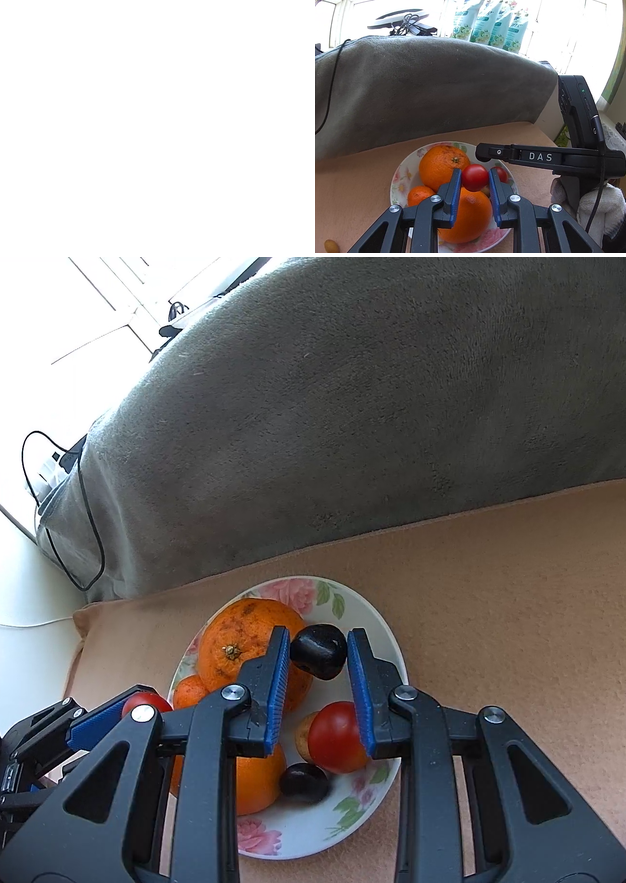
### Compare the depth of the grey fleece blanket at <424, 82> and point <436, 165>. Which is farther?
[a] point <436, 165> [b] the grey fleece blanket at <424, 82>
b

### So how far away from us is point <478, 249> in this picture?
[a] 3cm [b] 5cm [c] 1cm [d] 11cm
d

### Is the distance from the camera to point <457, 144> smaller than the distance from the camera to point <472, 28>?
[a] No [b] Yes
b

